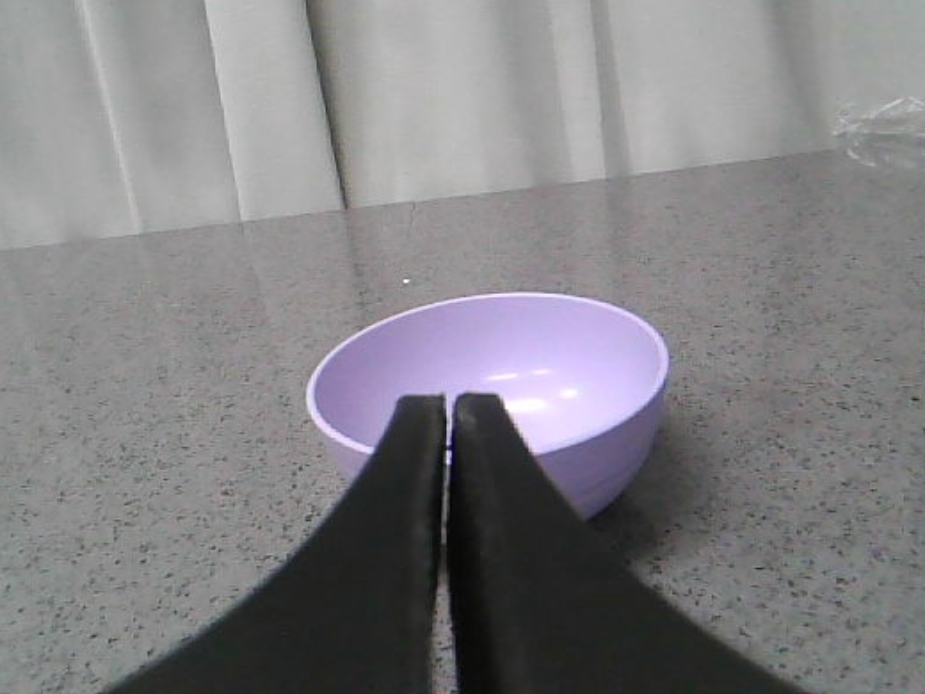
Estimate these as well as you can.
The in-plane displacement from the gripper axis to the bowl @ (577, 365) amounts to 5.5cm to the right and 11.1cm down.
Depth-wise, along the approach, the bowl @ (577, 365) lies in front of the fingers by 22.3cm.
